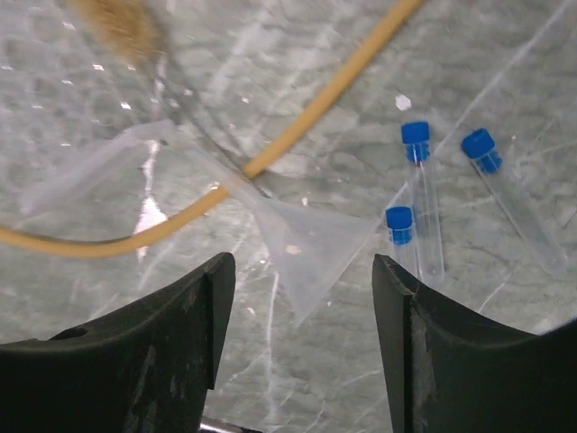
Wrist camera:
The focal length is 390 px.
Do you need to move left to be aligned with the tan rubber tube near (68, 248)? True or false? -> True
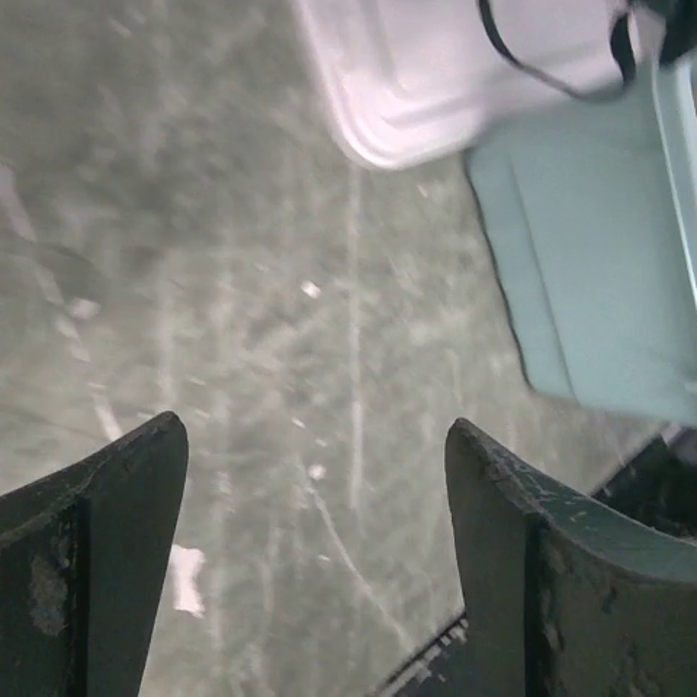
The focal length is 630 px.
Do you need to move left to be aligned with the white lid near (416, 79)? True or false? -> False
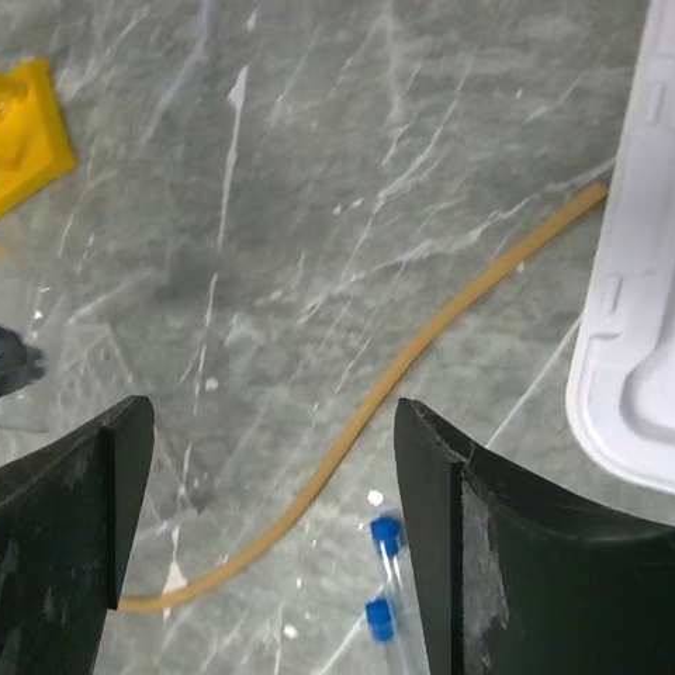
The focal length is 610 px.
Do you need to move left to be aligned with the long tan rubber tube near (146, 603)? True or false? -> True
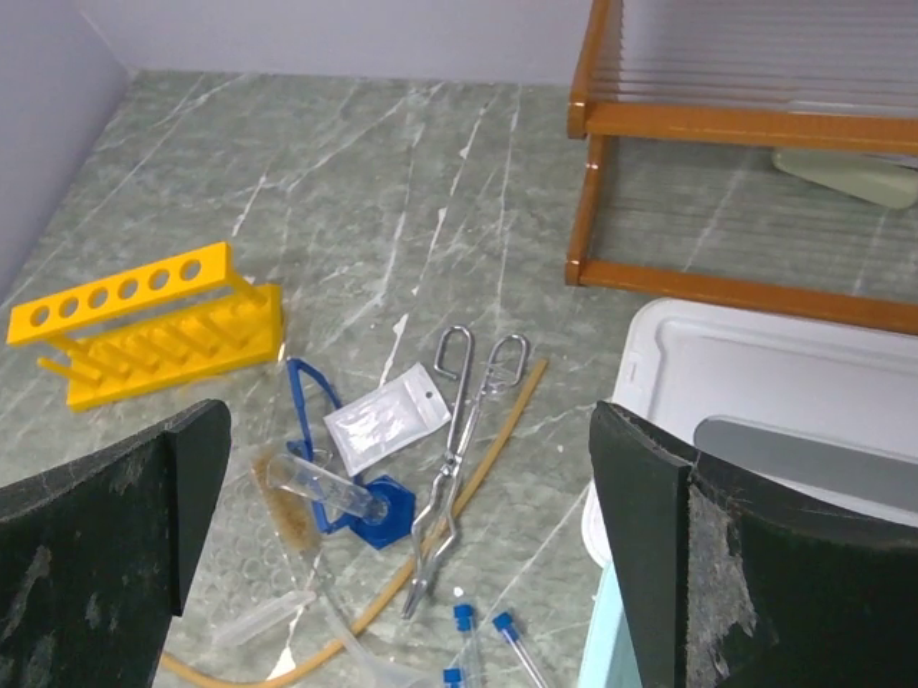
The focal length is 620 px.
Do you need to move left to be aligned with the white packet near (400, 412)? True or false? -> True
